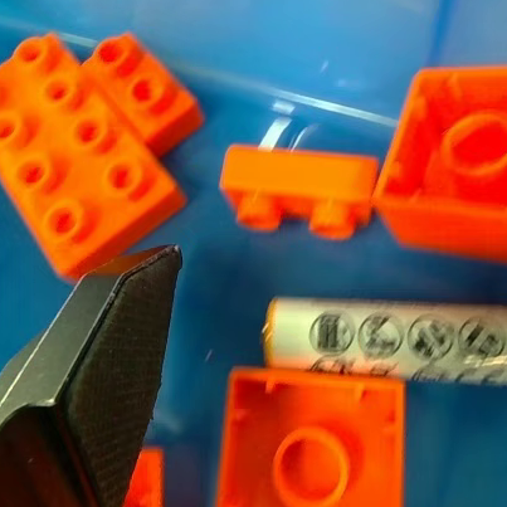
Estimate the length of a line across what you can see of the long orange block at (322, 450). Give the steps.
Actual span ~ 3.2 cm
Endpoints: (223, 448), (403, 453)
Span in pixels = sqrt((403 - 223)**2 + (453 - 448)**2) = 180 px
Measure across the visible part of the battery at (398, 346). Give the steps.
Actual span ~ 1.4 cm
Endpoints: (397, 376), (400, 302)
Span in pixels = sqrt((400 - 397)**2 + (376 - 302)**2) = 74 px
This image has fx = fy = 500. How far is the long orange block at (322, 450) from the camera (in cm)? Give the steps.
Distance from the camera = focal length * actual span / span in pixels = 500 * 3.2 / 180 = 8.9 cm
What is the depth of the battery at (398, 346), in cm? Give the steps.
Distance from the camera = focal length * actual span / span in pixels = 500 * 1.4 / 74 = 9.5 cm
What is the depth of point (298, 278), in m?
0.112
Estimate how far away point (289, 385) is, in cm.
9.4
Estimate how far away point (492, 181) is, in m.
0.082
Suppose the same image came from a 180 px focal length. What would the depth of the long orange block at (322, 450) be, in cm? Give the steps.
Distance from the camera = focal length * actual span / span in pixels = 180 * 3.2 / 180 = 3.2 cm
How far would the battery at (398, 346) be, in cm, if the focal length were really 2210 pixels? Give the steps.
Distance from the camera = focal length * actual span / span in pixels = 2210 * 1.4 / 74 = 41.8 cm
